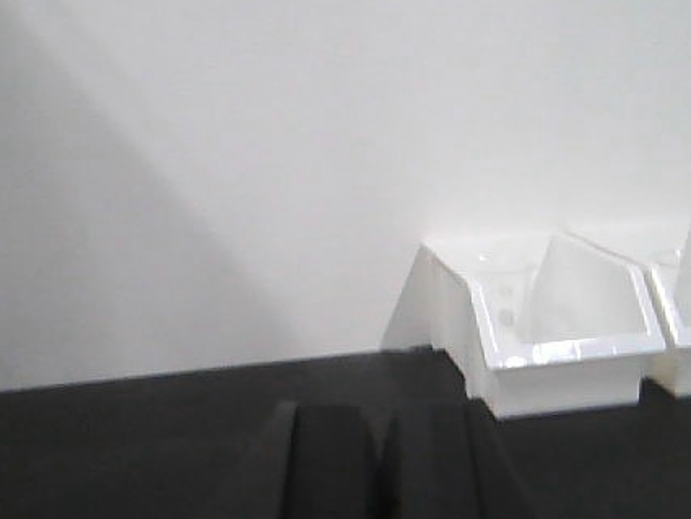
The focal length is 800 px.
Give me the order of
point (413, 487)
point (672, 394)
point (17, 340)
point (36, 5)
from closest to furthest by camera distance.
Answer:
point (413, 487) < point (672, 394) < point (36, 5) < point (17, 340)

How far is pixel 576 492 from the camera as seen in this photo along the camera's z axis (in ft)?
1.790

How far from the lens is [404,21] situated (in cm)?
80.0

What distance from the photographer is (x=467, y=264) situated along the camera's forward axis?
0.841 metres

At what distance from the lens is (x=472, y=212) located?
2.791 feet

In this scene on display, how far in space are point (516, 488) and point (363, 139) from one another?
0.741 metres

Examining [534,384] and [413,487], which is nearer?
[413,487]

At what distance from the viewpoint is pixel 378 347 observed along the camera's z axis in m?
0.865

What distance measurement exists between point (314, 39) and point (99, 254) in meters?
0.301

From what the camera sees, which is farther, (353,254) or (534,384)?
(353,254)

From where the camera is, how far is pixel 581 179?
33.86 inches

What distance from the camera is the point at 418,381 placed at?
765 mm

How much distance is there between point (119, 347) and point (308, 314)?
19.3 cm

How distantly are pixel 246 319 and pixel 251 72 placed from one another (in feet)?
0.827

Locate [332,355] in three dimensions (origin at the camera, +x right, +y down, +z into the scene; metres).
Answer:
(-0.014, 0.102, 0.855)

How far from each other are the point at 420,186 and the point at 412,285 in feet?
0.352

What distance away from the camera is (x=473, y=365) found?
69.1 centimetres

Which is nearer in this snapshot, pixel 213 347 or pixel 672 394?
pixel 672 394

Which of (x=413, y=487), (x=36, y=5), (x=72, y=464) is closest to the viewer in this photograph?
(x=413, y=487)

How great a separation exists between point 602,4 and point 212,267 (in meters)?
0.487

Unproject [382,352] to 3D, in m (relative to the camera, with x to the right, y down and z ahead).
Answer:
(0.040, 0.099, 0.857)

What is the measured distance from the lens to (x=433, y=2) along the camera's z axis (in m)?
0.800

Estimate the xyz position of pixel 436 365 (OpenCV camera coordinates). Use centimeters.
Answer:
(9.2, 10.7, 80.4)
